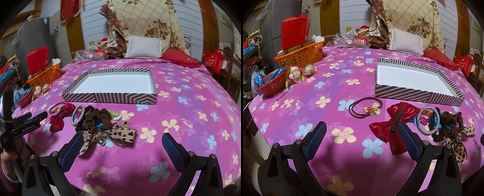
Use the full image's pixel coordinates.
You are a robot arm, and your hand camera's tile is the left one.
[request] What's the camera depth reading for the leopard-print fabric bow at <120, 133> (cm)? Round it. Digits only.
[reply] 16
[request] The white floor at <116, 83> and the brown fabric scrunchie at <104, 119>: which of them is farther from the lens?
[reply] white floor
[request] If I drew a straight line from the spot at <134, 27> to the leopard-print fabric bow at <120, 133>, how long would it be (cm)? Round it. Digits only.
[reply] 123
[request] Tell me the distance from the camera to the spot at <151, 182>. [cm] Round it. Digits only.
[reply] 11
